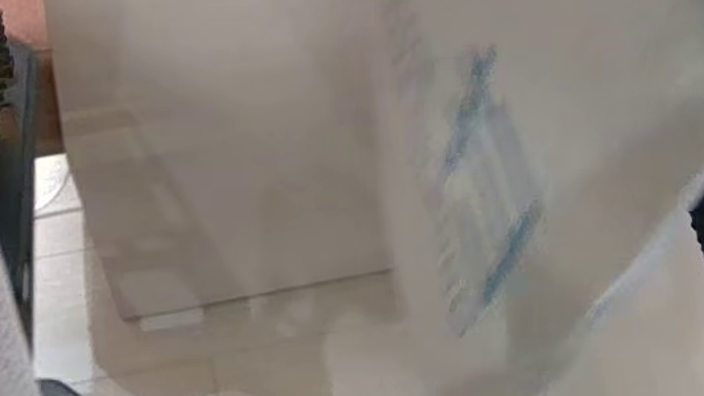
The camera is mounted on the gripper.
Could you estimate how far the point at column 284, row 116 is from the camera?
~886 mm
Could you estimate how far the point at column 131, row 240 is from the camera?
~976 mm
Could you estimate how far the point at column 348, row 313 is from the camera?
~1100 mm
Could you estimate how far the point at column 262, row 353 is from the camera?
~1076 mm
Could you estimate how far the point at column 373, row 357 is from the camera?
~1061 mm
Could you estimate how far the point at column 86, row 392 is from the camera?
~1055 mm
